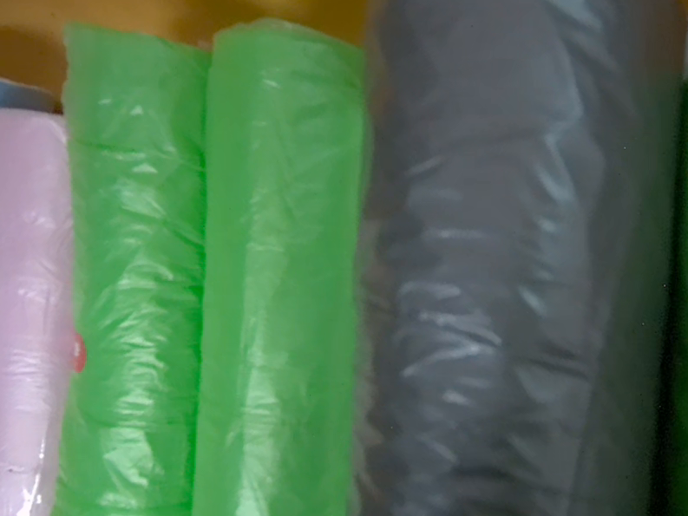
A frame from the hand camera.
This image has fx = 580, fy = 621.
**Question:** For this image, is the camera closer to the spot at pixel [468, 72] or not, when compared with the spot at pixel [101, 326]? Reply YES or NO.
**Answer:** YES

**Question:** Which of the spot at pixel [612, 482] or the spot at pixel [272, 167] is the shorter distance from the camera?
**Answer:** the spot at pixel [612, 482]

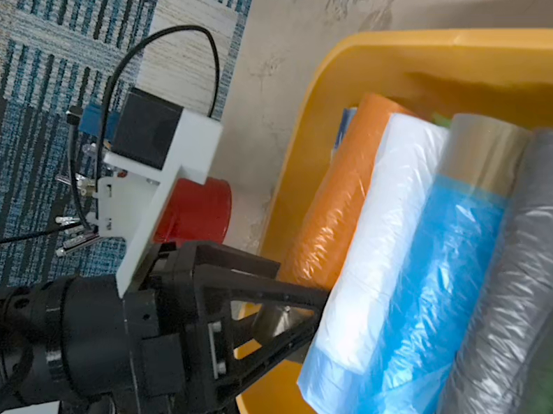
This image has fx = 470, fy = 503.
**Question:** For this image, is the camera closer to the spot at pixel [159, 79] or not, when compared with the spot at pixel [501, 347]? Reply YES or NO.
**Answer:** NO

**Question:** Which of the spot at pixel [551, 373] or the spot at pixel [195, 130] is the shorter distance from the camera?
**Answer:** the spot at pixel [551, 373]

